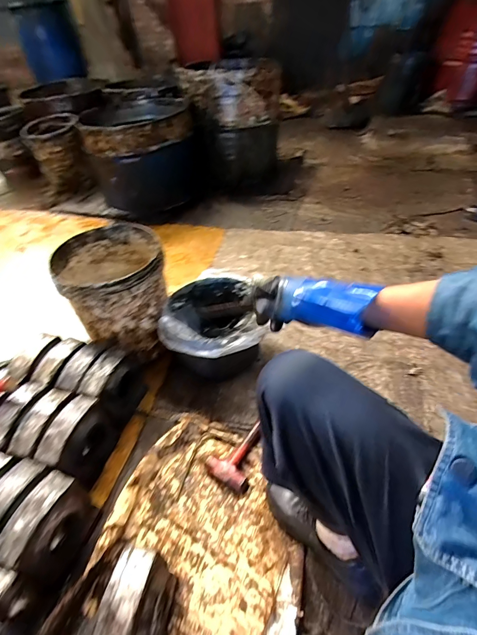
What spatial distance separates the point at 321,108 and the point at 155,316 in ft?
5.82

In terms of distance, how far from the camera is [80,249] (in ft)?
3.28

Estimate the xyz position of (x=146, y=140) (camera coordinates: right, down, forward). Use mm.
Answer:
(-383, -737, 1382)

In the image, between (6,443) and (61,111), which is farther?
(61,111)

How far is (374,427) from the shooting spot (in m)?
0.39

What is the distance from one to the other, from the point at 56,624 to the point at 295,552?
0.45m

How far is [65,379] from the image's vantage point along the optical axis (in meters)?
0.82

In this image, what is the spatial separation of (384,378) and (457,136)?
1256mm

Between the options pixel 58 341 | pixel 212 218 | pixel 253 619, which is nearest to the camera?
pixel 253 619

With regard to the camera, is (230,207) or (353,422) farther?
(230,207)

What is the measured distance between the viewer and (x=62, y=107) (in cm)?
170.5

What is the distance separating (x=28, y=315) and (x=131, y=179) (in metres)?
0.71

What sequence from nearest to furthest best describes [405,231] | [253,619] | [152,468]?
1. [253,619]
2. [152,468]
3. [405,231]

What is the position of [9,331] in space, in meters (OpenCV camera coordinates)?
(-0.799, 0.049, 1.157)

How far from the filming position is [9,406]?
767mm

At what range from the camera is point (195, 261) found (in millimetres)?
1379

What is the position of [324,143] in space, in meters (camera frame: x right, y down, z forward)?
(0.456, -0.923, 1.758)

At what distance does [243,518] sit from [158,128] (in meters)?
1.42

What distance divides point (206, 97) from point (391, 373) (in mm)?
1406

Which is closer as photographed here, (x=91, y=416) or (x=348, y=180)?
(x=91, y=416)

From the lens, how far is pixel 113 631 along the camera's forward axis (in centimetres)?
48.7

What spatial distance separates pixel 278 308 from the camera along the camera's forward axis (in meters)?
0.54

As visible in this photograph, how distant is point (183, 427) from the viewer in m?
0.85
